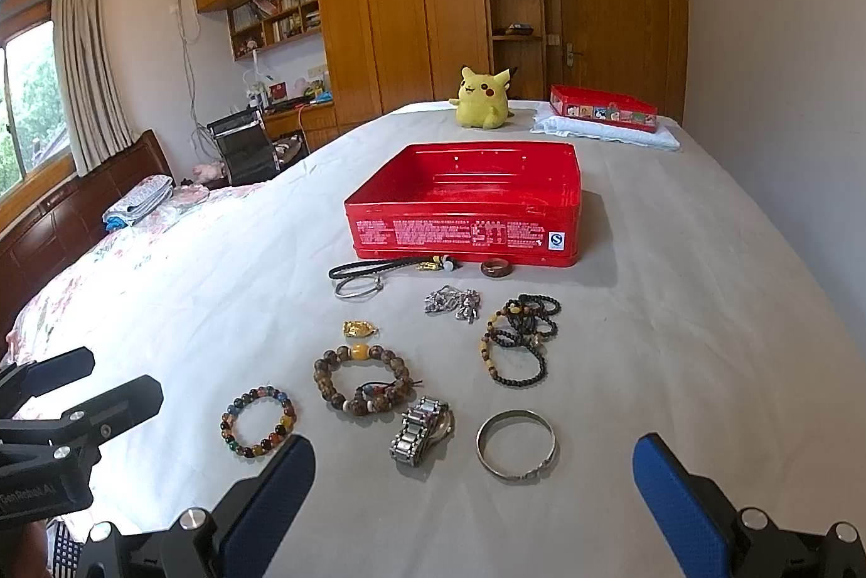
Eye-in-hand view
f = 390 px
**Question:** Which is the far one, the open tin at (467, 235) or the watch at (423, 430)? Tell me briefly.
**Answer:** Farther: the open tin

**Question:** Set the gripper width for the watch at (423, 430): how wide is it (inches)? Round it. Tell me briefly.
**Answer:** Probably around 1 in.

**Question:** How far from the camera would you say the small pendant at (361, 329) is (inches)? Round it. Tell me briefly.
**Answer:** Somewhere near 12 in.

